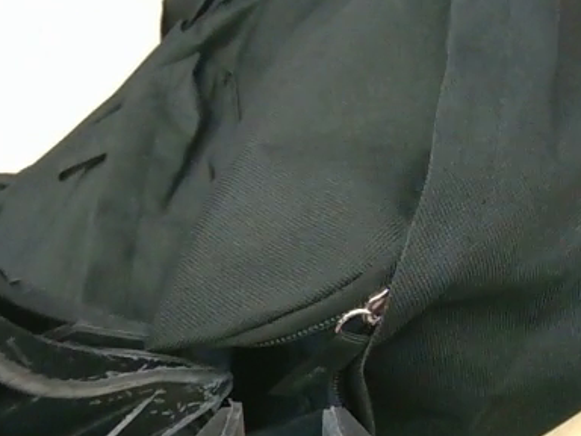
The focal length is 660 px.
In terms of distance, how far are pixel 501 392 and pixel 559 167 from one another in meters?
0.07

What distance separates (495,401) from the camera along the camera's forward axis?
0.665 feet

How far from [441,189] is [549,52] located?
0.193 ft

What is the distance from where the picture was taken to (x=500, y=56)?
0.20 metres

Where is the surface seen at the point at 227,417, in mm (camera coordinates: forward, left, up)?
(129, 13, -40)

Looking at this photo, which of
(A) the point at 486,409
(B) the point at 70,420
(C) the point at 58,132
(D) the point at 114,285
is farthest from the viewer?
(C) the point at 58,132

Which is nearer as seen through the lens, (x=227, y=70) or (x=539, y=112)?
(x=539, y=112)

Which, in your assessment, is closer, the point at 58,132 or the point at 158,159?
the point at 158,159

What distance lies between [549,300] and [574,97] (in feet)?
0.21

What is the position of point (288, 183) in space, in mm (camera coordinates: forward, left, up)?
(202, 1, 10)

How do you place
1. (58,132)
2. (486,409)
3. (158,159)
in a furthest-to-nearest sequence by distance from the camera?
(58,132)
(158,159)
(486,409)

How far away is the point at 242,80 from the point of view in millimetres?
350

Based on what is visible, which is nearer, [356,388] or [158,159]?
[356,388]

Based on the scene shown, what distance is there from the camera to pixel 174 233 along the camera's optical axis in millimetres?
305

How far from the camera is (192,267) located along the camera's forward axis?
198mm

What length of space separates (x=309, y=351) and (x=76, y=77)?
0.46 meters

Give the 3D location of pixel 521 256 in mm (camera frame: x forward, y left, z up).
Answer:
(183, -64, -11)

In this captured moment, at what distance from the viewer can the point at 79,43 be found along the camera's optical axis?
58.6 cm

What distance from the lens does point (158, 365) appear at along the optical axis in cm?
18.7

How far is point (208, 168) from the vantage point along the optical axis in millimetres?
340

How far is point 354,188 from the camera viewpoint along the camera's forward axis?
194 millimetres

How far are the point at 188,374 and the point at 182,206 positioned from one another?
0.444ft

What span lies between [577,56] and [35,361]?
184mm
